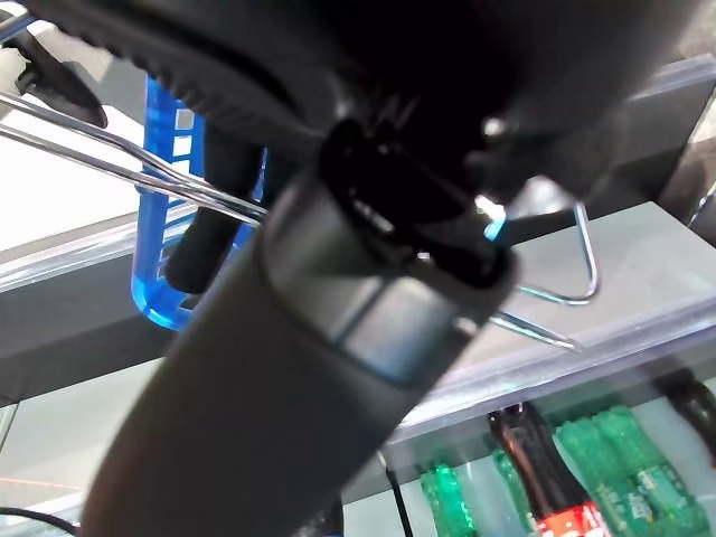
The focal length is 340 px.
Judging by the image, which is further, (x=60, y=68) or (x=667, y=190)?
(x=667, y=190)

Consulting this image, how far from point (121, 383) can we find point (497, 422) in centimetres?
78.2

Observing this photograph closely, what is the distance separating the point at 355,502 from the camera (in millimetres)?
572

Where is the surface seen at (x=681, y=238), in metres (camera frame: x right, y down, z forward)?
(0.717, -0.103, 0.742)

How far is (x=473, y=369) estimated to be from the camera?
1.229 ft

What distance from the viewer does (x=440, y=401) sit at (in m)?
0.368

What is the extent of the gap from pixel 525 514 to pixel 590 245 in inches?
23.09

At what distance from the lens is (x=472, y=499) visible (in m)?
0.541

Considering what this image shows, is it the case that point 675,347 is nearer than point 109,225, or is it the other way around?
point 675,347

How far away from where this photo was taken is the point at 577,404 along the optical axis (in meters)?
0.442

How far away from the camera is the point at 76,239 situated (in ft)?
2.131

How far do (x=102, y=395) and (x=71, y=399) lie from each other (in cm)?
7.9

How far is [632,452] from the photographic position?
18.96 inches

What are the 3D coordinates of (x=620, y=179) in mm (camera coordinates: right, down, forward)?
(588, -239, 758)

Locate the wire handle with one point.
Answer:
(123, 169)

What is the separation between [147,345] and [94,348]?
10.1 cm

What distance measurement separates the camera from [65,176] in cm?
61.5
